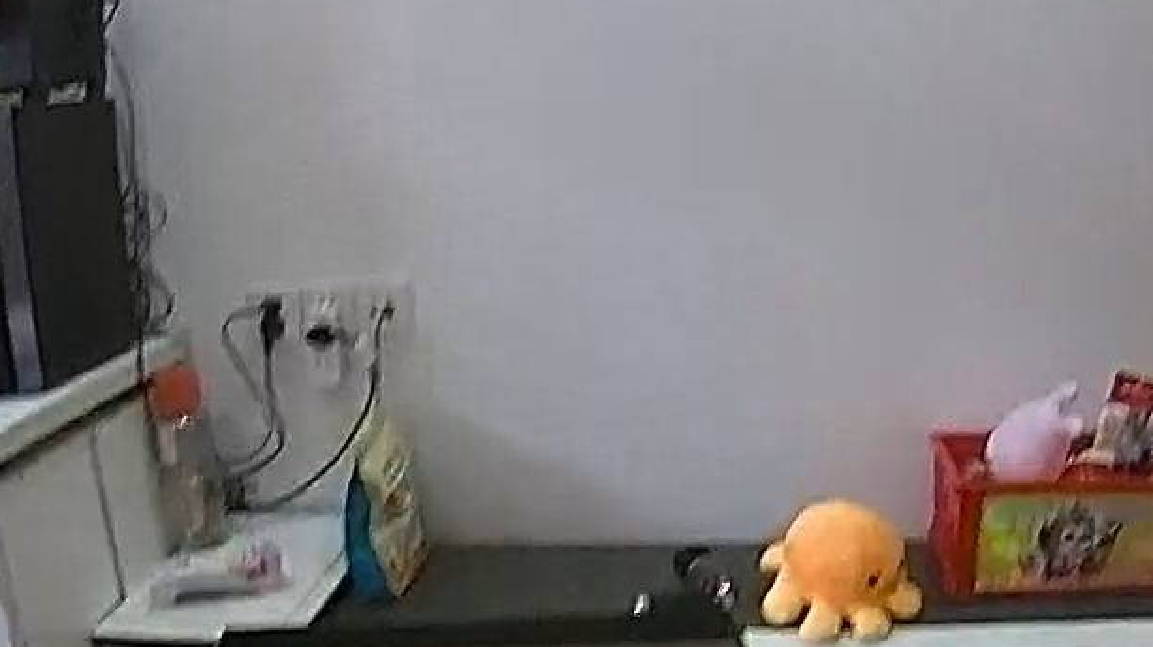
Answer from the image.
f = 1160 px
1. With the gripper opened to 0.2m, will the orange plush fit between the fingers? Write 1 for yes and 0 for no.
1
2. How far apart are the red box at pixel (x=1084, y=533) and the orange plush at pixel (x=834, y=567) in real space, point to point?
The distance of the red box at pixel (x=1084, y=533) from the orange plush at pixel (x=834, y=567) is about 0.34m.
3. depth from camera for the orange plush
Measured from the camera, the orange plush is 1.37m away.
